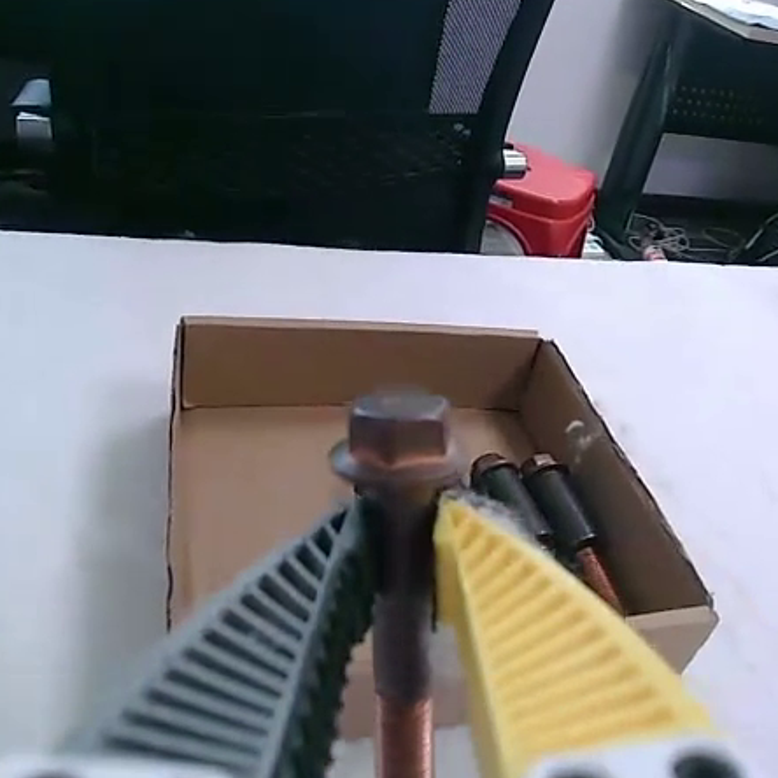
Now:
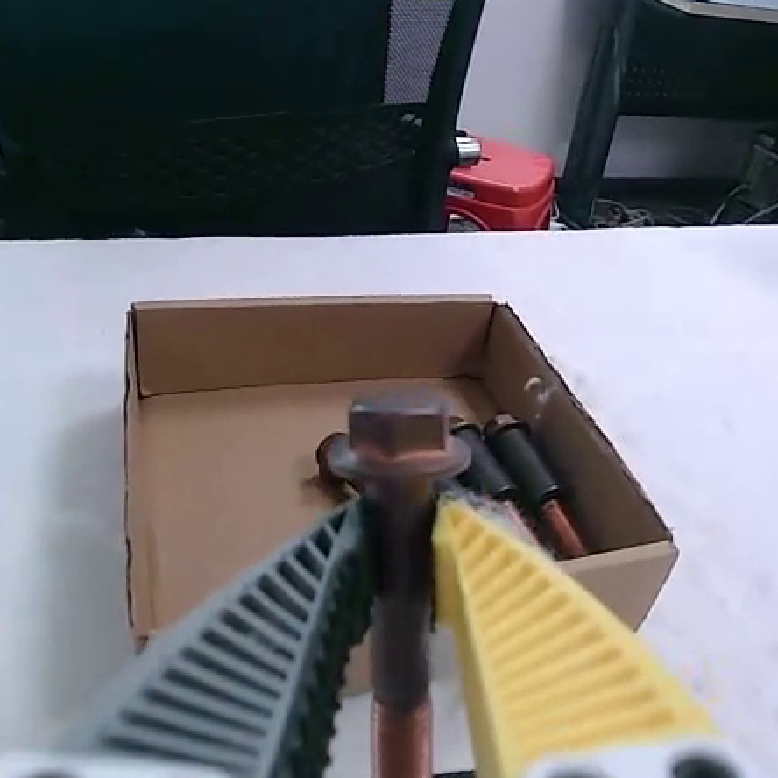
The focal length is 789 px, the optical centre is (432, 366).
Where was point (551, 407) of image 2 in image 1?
[592, 453]
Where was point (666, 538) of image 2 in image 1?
[706, 603]
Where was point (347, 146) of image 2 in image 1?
[395, 152]
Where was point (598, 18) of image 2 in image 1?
[653, 35]
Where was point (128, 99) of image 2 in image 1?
[184, 91]
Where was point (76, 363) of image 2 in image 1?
[122, 367]
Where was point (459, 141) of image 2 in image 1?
[506, 154]
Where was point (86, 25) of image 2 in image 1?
[149, 16]
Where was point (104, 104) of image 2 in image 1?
[159, 94]
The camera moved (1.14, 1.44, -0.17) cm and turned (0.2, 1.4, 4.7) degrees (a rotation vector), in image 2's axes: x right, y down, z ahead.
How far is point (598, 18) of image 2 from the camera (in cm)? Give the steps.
Same point in image 1: (653, 35)
Lens distortion: small
With the camera's turn undone = (653, 35) rotated by (-0.2, -1.4, -4.7) degrees = (605, 24)
Shift in x = 605 - 598 = 7 px, too small to triangulate
Depth: about 174.9 cm
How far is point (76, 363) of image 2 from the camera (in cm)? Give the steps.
Same point in image 1: (122, 367)
Lens distortion: small
With the camera's turn undone = (122, 367) rotated by (-0.2, -1.4, -4.7) degrees = (101, 396)
Shift in y = 396 - 363 = 33 px
Pixels from centre = 396 - 366 = 30 px
Depth = (focal length * move down - pixels from centre * move ahead) / shift = (789 * 1.44 - 30 * (-0.17)) / 33 = (1136.16 - (-5.1)) / 33 = 1141.26 / 33 = 34.6 cm
